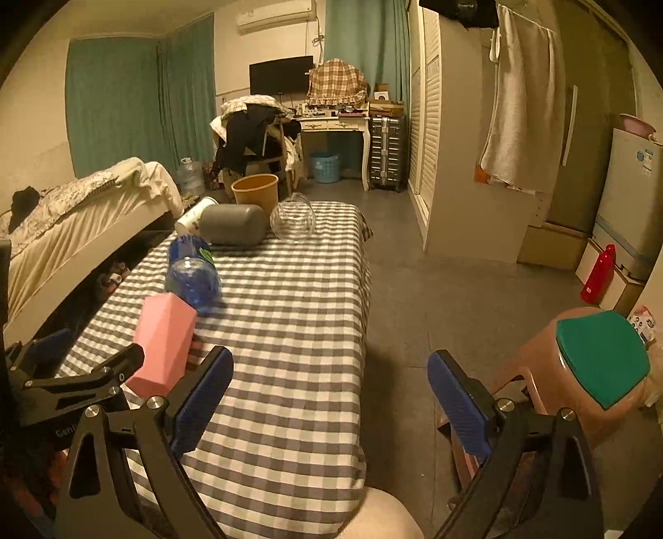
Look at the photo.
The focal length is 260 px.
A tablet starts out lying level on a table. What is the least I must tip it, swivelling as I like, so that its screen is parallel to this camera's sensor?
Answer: 56°
